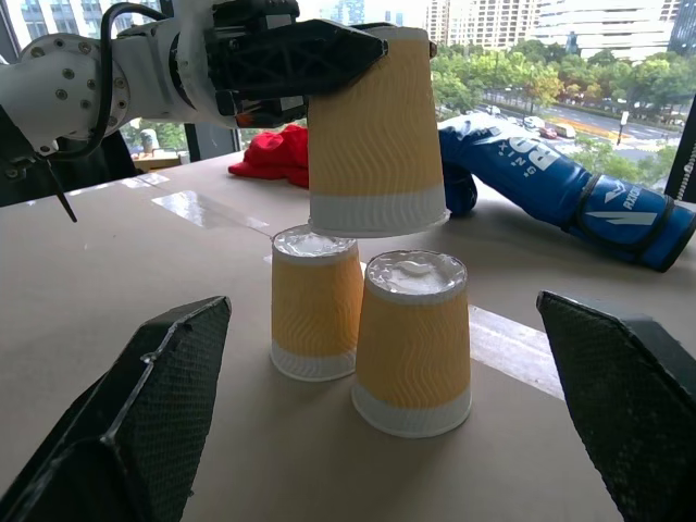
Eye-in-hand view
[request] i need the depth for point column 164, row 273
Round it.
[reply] 16 in
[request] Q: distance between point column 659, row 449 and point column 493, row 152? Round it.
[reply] 16 in
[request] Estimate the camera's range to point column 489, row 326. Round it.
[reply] 13 in
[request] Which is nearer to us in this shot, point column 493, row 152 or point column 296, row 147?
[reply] point column 493, row 152
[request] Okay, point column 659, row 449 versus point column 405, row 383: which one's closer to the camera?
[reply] point column 659, row 449
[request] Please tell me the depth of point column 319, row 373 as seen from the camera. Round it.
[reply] 11 in
